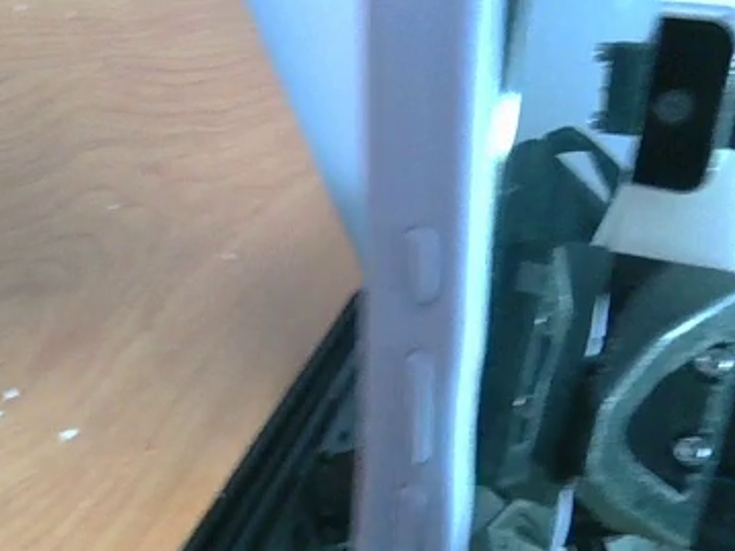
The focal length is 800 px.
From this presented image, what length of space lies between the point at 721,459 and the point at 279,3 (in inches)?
24.09

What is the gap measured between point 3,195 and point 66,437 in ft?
0.345

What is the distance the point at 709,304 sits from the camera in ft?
0.552

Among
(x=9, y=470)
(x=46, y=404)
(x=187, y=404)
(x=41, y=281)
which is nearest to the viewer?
(x=9, y=470)

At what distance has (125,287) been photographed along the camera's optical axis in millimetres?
395

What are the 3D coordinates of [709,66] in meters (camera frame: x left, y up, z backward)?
(-0.074, 0.045, -0.177)

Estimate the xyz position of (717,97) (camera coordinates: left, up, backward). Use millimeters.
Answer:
(-76, 38, -178)

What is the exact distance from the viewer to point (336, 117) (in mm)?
735

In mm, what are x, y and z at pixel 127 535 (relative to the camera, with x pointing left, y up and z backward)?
(103, -112, -335)

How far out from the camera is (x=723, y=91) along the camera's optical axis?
0.177 metres

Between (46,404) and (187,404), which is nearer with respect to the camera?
(46,404)

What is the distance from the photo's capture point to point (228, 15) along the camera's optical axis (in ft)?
2.101

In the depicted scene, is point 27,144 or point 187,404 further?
point 187,404

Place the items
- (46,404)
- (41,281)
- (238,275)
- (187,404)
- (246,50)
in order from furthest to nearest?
(246,50) → (238,275) → (187,404) → (41,281) → (46,404)

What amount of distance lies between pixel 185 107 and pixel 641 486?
423 millimetres

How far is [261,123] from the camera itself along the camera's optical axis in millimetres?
630

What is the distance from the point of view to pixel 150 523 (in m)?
0.350

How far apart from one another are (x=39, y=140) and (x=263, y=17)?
39.1cm

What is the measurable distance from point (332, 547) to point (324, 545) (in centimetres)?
1.1

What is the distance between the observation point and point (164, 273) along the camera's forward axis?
433 millimetres

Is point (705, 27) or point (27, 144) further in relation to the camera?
point (27, 144)

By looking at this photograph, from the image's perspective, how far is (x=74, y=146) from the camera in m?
0.395

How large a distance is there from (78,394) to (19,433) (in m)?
0.040
